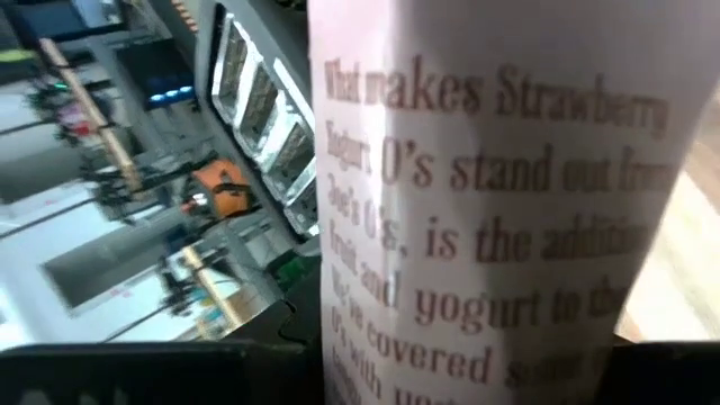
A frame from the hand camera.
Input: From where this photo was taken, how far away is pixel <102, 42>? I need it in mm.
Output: Pixel <102, 42> sits about 2598mm away.
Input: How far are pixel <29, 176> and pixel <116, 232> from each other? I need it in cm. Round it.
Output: Estimated: 69cm.
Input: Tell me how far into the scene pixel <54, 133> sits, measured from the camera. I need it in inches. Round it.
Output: It's 107in away.
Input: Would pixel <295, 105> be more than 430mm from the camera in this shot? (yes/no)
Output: no
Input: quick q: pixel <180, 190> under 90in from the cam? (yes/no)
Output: no
